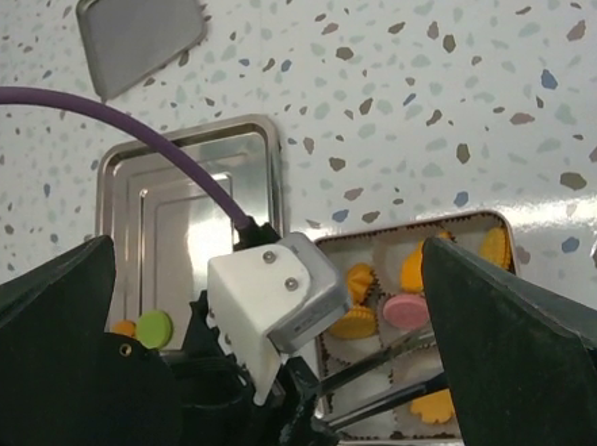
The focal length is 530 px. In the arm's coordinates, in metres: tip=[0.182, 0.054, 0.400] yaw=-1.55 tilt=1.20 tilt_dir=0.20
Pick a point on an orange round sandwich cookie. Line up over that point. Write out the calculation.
Orange round sandwich cookie: pixel (359, 279)
Where the gripper would land: (453, 311)
Error right in the picture ~ -0.077 m
Error up in the picture ~ 0.031 m
Picture right, in the arm's axes = (cos(yaw), sin(yaw)) = (cos(-1.55), sin(-1.55)) = (0.021, -1.000)
Picture up, in the arm's axes = (-sin(yaw), cos(yaw)) = (1.000, 0.021)
Move = error right * picture right + error up * picture up = -0.077 * (0.021, -1.000) + 0.031 * (1.000, 0.021) = (0.029, 0.078) m
New position = tip + move = (0.182, 0.054) + (0.029, 0.078) = (0.211, 0.132) m
Distance to move = sqrt(0.029**2 + 0.078**2) = 0.083 m
Lined up before the move (within 0.02 m)? 0.083 >= 0.02, so no
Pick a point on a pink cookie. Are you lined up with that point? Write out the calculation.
Pink cookie: pixel (406, 312)
Where the gripper would land: (453, 311)
Error right in the picture ~ -0.035 m
Error up in the picture ~ -0.001 m
Picture right, in the arm's axes = (cos(yaw), sin(yaw)) = (cos(-1.55), sin(-1.55)) = (0.021, -1.000)
Picture up, in the arm's axes = (-sin(yaw), cos(yaw)) = (1.000, 0.021)
Move = error right * picture right + error up * picture up = -0.035 * (0.021, -1.000) + (-0.001) * (1.000, 0.021) = (-0.002, 0.035) m
New position = tip + move = (0.182, 0.054) + (-0.002, 0.035) = (0.180, 0.089) m
Distance to move = sqrt((-0.002)**2 + 0.035**2) = 0.035 m
Lined up (within 0.02 m)? 0.035 >= 0.02, so no
